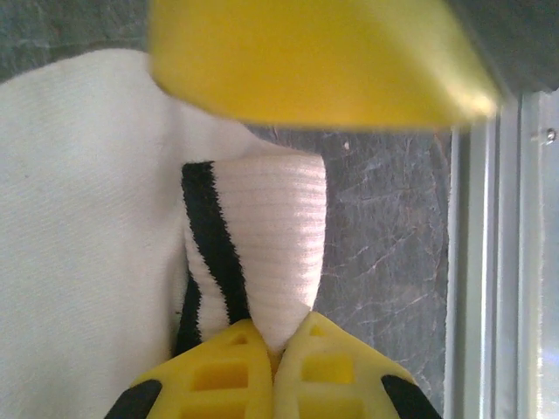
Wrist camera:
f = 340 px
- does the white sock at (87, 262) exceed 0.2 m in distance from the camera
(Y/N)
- N
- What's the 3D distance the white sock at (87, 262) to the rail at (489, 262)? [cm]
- roughly 21.0 cm
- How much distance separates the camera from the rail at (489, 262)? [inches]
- roughly 7.9 in
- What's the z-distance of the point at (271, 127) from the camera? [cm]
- roughly 12.0 cm
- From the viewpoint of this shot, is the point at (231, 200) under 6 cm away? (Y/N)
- N
